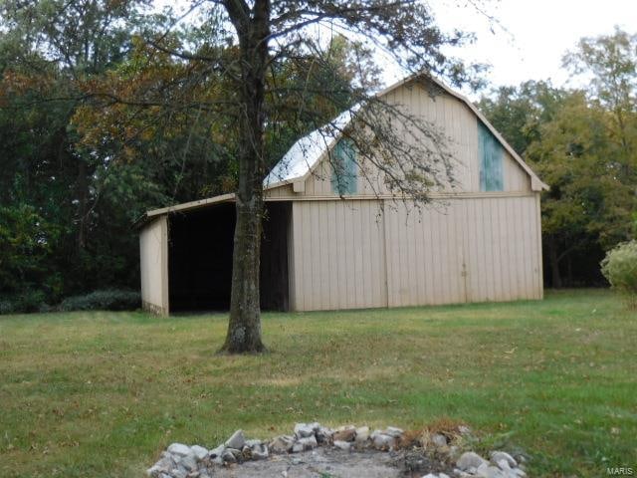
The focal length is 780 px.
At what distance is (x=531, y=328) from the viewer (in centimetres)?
1332

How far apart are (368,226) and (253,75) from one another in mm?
10375

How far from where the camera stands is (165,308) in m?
19.6

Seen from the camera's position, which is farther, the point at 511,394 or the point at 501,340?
the point at 501,340

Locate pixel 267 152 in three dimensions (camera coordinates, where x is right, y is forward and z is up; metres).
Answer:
(-0.84, 12.87, 1.41)

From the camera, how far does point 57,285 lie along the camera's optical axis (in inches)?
1065

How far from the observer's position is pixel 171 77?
1113 centimetres

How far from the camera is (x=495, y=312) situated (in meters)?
17.2

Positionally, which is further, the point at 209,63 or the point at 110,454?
the point at 209,63

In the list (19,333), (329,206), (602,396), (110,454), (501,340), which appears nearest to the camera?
(110,454)

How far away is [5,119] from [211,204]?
32.1ft

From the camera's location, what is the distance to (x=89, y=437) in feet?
21.3

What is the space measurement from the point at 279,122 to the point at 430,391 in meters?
5.61

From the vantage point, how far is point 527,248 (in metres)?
21.7

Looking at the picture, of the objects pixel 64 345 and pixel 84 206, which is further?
pixel 84 206

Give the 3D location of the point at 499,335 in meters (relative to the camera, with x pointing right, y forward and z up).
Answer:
(2.87, 12.49, -1.53)

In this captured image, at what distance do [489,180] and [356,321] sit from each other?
7.56m

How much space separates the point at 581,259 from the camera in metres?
31.7

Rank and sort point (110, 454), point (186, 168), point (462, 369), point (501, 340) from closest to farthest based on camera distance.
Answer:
point (110, 454) < point (462, 369) < point (501, 340) < point (186, 168)

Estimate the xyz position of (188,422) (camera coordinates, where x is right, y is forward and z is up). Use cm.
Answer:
(-115, 693, -162)

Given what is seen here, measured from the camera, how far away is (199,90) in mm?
11266

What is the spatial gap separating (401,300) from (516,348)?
981 centimetres

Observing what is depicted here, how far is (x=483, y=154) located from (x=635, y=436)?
16.0 m
